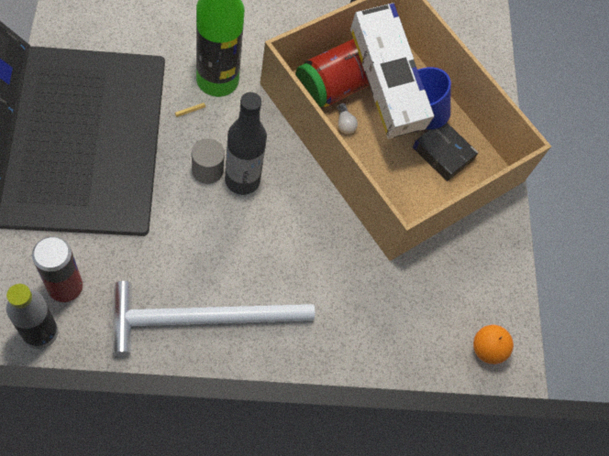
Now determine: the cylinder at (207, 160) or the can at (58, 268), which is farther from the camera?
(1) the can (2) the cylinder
2
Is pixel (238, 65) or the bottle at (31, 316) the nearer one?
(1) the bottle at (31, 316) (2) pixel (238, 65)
1
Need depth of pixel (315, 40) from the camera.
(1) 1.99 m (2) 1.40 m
2
